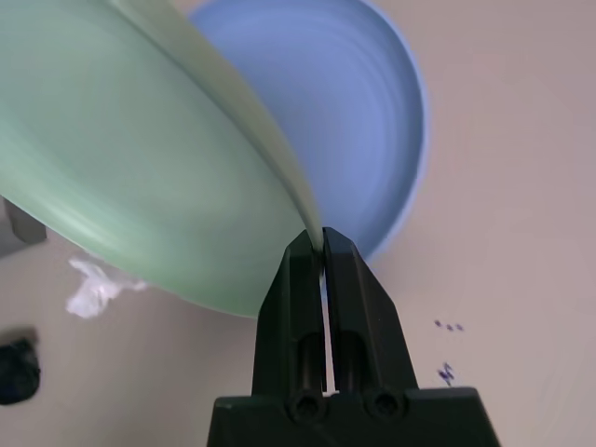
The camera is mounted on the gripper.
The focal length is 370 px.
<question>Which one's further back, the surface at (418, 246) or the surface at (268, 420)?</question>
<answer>the surface at (418, 246)</answer>
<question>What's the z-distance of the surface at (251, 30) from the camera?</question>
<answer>0.230 m</answer>
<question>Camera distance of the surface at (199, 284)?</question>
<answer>0.187 m</answer>
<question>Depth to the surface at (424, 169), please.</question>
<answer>0.195 m</answer>
